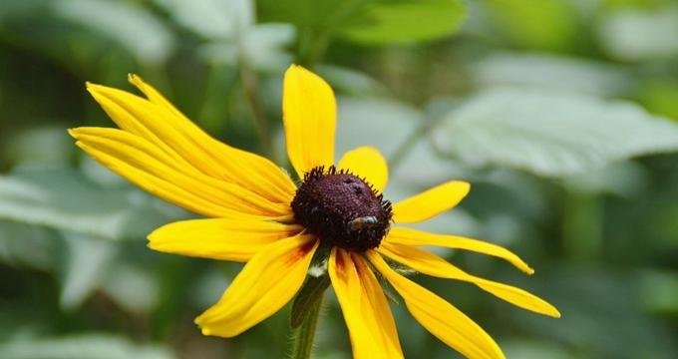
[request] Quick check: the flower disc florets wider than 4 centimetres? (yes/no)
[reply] No
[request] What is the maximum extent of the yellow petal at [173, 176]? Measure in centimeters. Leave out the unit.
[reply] 3.5
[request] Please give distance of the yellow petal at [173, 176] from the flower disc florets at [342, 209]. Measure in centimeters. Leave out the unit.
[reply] 3.0
